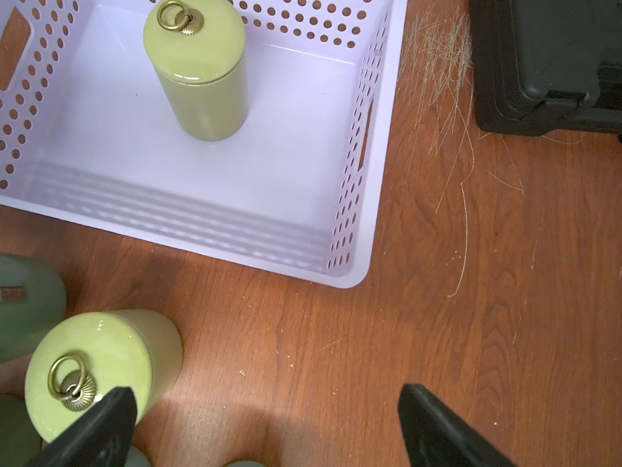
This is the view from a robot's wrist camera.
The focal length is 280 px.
Looking at the image, does the green canister located at column 195, row 33 sit to the right of the end effector? True or false? Answer: False.
the move, not forward, that aims the claw at the round yellow-green lid located at column 195, row 57? Answer in a sentence. Answer: Go 58 mm left and 112 mm up.
Sideways distance, fingertips to the basket located at column 73, row 146? Answer in a sentence. Answer: My estimate is 203 mm left.
How much left-right adjustment before the fingers are lined up with the tea canister located at column 101, row 351? Tell me briefly. Answer: Just about 104 mm left.
